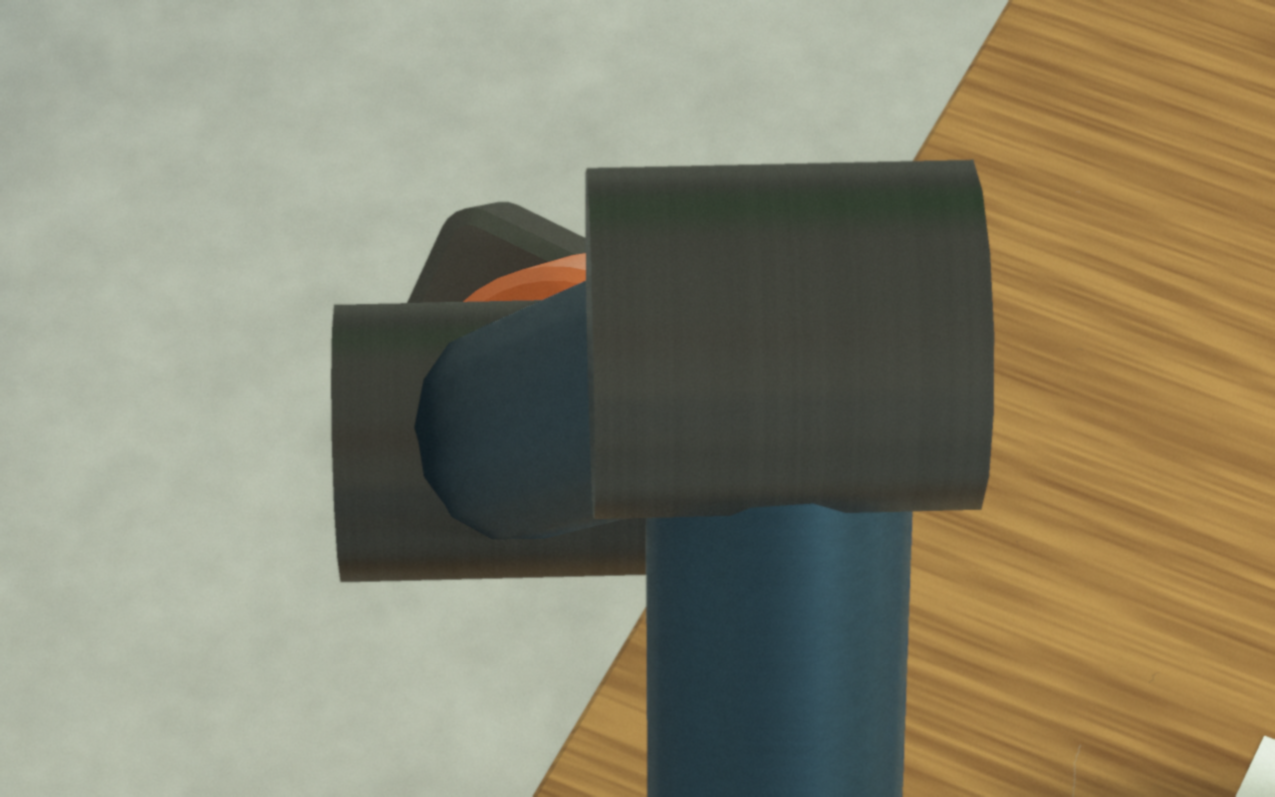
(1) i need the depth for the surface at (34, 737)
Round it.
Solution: approximately 2.2 m
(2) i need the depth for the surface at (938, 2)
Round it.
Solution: approximately 2.6 m
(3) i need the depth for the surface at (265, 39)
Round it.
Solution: approximately 2.6 m
